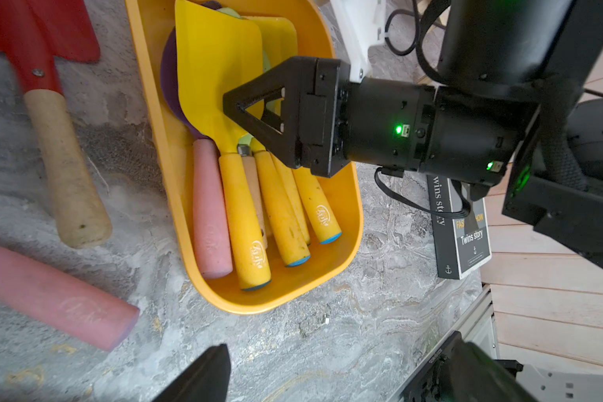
to reach the red shovel the gripper should move how much each direction in its frame Answer: left: 18.6 cm; up: 11.1 cm; forward: 12.7 cm
